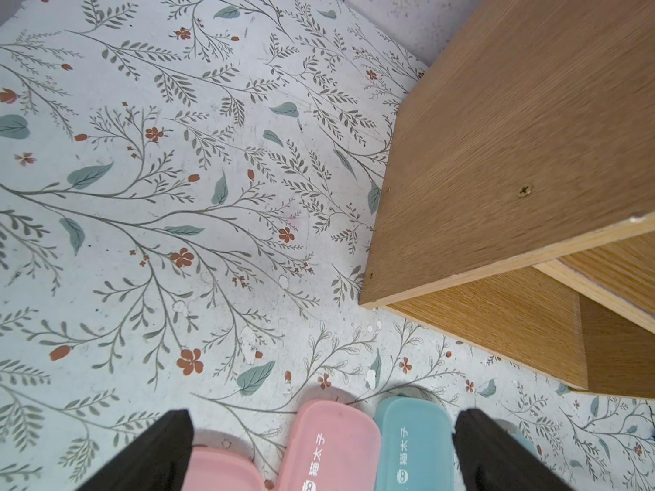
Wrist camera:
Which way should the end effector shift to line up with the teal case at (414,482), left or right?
Looks like right.
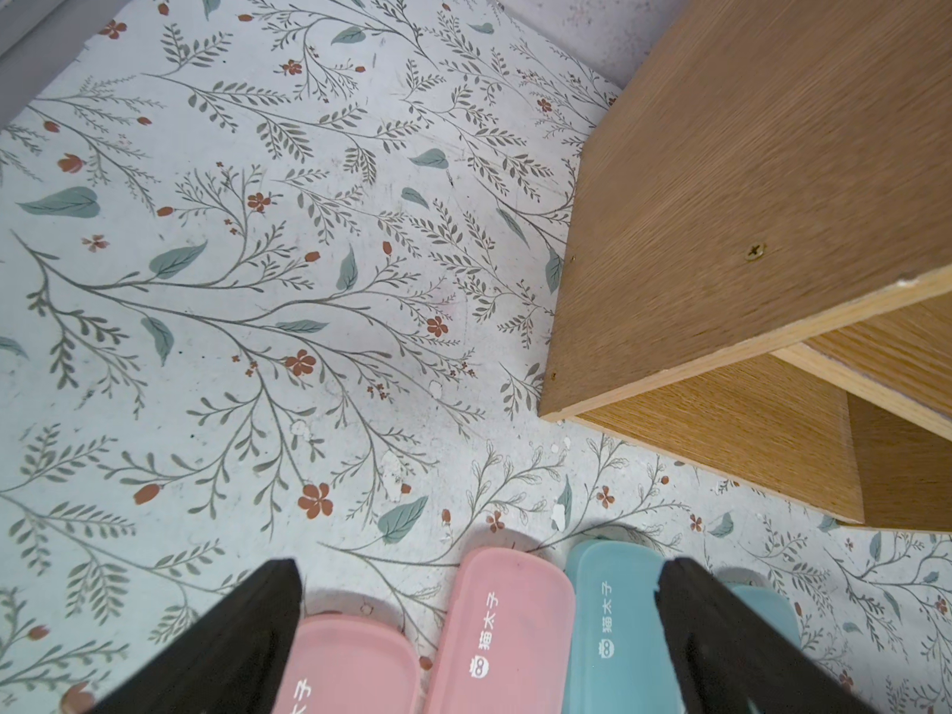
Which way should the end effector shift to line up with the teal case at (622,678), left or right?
Looks like right.
